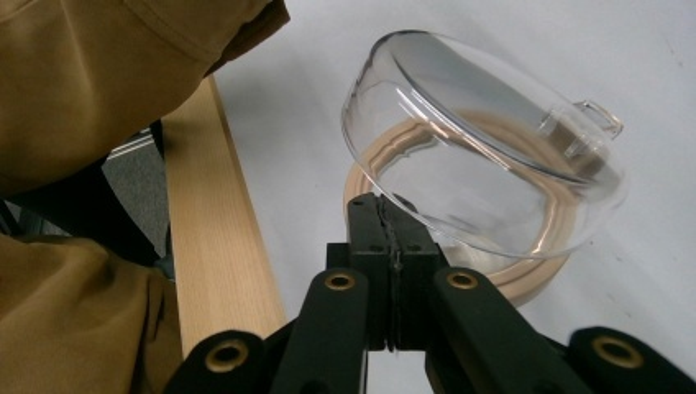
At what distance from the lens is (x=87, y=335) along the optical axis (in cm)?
18.9

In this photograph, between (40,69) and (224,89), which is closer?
(40,69)

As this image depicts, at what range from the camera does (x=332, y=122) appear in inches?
10.85

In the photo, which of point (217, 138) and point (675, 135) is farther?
point (217, 138)

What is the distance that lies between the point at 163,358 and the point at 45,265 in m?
0.087

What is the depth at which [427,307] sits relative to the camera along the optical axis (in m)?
0.076

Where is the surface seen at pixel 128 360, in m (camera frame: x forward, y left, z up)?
(0.194, 0.120, -0.090)

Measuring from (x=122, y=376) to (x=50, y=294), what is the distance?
0.194 ft

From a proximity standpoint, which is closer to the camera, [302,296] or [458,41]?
[302,296]

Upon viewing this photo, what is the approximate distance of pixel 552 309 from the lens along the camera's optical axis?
0.600 feet

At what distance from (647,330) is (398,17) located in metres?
0.299

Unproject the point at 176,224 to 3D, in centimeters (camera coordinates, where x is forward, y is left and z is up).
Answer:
(25.2, 12.1, -1.9)

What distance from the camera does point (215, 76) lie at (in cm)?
32.7

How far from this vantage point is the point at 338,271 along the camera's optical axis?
7.3 cm

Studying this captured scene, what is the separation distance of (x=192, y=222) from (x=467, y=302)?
0.229 metres

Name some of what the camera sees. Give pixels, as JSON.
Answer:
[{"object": "wooden ring", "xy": [526, 278]}, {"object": "clear glass lid", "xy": [480, 161]}]

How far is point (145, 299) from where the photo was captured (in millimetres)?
229

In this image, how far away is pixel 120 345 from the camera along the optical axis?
196 millimetres
